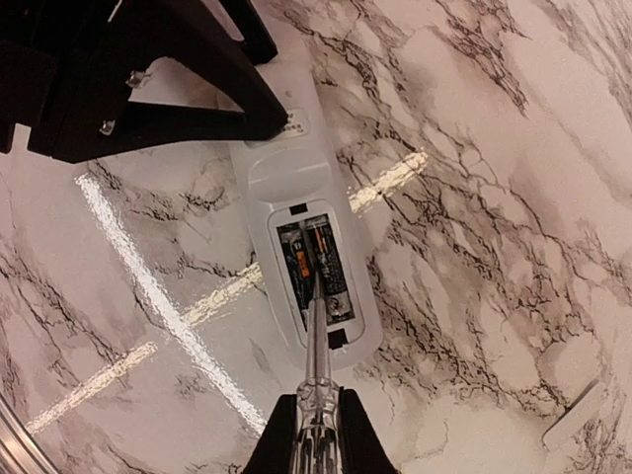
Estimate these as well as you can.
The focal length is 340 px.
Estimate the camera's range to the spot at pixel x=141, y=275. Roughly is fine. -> Roughly 15 cm from the viewpoint.
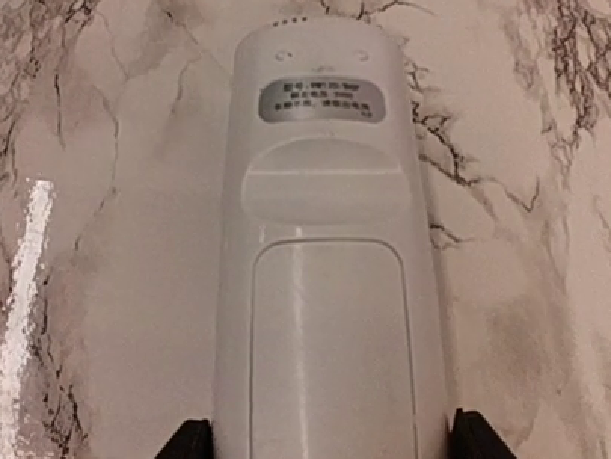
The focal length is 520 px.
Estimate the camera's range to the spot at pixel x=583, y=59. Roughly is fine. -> Roughly 23 cm from the viewpoint.
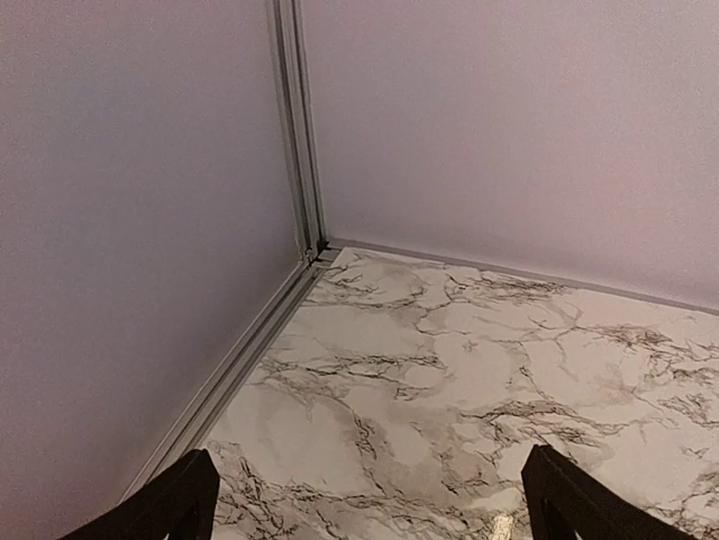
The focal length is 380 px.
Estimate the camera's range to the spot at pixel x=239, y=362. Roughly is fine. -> Roughly 38 cm from the viewpoint.
